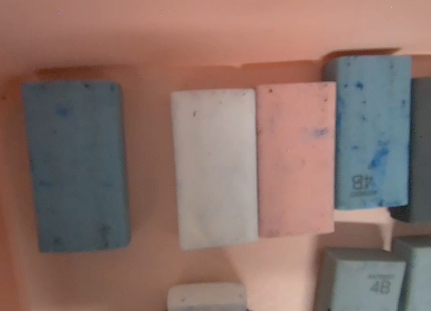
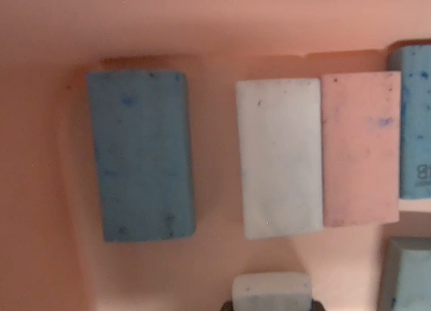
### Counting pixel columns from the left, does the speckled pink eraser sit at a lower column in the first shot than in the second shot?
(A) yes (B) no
(A) yes

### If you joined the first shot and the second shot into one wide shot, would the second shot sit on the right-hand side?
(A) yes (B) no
(B) no

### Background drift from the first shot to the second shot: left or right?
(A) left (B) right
(B) right

